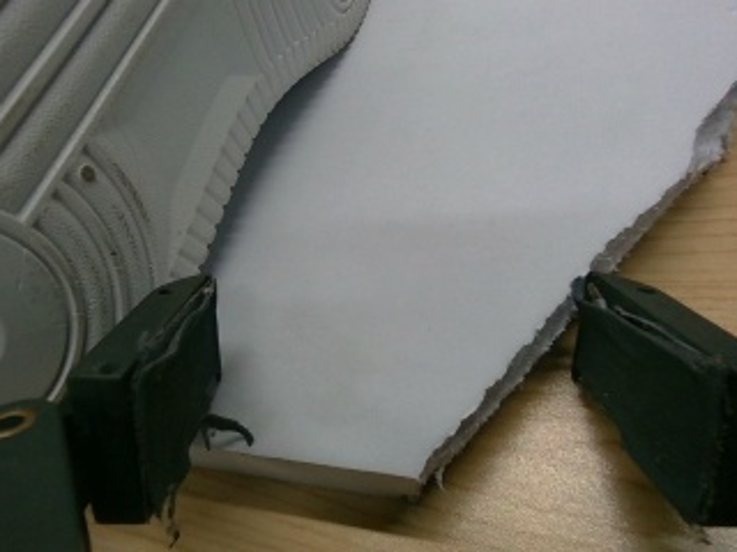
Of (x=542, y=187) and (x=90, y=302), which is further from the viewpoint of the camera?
(x=542, y=187)

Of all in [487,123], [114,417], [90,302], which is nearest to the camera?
[114,417]

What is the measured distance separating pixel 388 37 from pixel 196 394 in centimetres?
13.8

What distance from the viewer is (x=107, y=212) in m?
0.09

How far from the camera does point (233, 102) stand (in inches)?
4.70

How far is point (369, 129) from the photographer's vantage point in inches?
5.61

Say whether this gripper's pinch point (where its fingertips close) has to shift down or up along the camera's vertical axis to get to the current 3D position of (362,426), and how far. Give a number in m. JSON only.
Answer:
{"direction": "down", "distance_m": 0.021}

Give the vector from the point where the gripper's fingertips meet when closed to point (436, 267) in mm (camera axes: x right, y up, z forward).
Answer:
(9, 8, -4)

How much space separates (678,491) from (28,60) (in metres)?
0.11

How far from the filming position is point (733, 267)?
0.11 m

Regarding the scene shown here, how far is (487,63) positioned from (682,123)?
0.06 m

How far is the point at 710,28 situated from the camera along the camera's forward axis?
129 millimetres

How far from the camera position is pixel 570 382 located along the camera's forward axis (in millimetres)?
106

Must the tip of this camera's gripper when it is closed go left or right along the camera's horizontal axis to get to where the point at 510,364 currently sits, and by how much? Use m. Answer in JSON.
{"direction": "right", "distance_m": 0.020}

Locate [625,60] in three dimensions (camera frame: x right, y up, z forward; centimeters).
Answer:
(6.6, 5.6, 13.1)

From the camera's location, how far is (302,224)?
0.416 ft

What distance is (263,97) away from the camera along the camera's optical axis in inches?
5.09

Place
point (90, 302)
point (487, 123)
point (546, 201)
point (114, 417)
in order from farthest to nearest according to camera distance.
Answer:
point (487, 123)
point (546, 201)
point (90, 302)
point (114, 417)

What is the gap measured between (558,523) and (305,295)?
67 mm

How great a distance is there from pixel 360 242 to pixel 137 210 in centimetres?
4.9

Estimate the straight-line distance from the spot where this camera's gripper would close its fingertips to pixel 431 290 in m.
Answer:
0.01

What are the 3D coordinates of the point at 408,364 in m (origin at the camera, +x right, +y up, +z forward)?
(0.008, -0.017, 0.097)

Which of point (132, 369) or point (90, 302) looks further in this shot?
point (90, 302)

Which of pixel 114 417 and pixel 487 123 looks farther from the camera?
pixel 487 123

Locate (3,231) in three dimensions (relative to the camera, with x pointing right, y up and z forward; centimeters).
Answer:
(-5.4, 0.7, 7.1)

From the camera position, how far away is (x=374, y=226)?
0.394ft

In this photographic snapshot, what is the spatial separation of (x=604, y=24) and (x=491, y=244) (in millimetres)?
83
